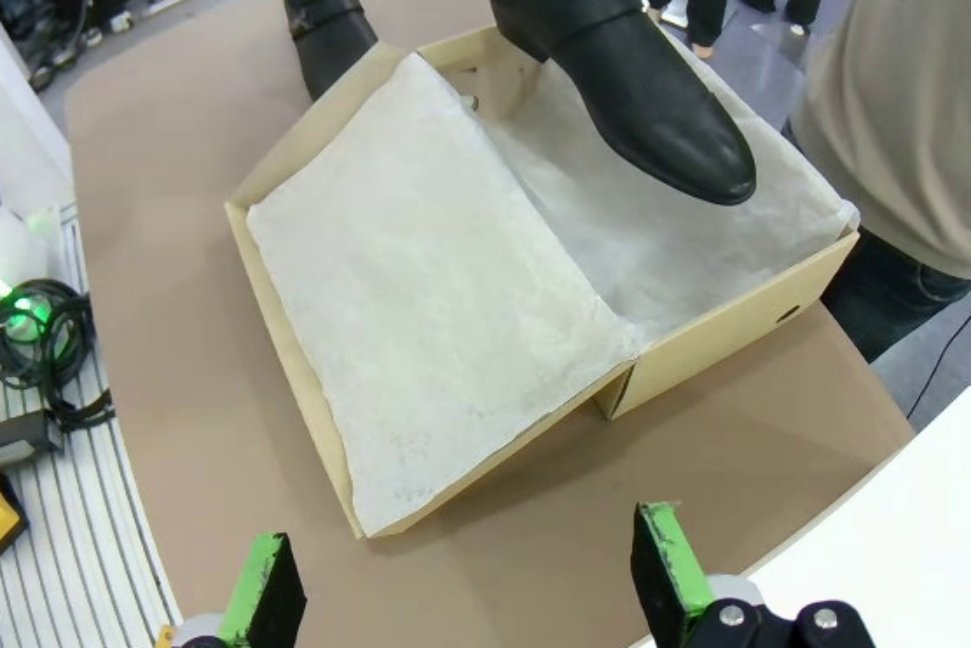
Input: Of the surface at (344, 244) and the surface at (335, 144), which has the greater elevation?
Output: the surface at (335, 144)
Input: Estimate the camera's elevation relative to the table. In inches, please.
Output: 17.8 inches
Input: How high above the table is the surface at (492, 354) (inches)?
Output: 3.0 inches
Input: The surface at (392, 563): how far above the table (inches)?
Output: 0.0 inches
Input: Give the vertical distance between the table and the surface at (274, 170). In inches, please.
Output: 2.0 inches
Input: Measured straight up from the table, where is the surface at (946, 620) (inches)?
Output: 3.5 inches
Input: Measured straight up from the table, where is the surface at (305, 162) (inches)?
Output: 2.0 inches
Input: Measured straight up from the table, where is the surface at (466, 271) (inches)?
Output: 3.3 inches
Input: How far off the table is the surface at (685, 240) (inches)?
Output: 0.0 inches
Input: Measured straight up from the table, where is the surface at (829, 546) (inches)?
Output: 5.5 inches
